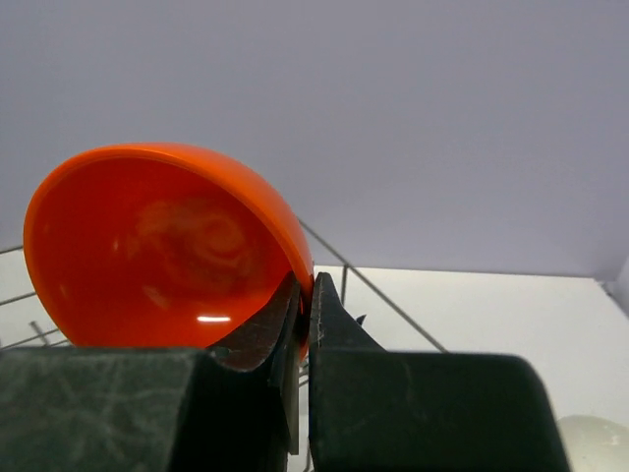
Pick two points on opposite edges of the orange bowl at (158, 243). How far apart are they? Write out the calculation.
True size ≈ 10.3 cm
Edges: (25, 245), (307, 245)
Size in the image = 307 − 25 = 282 px
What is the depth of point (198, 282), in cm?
19.1
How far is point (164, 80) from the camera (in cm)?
52.2
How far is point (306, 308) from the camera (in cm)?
10.4
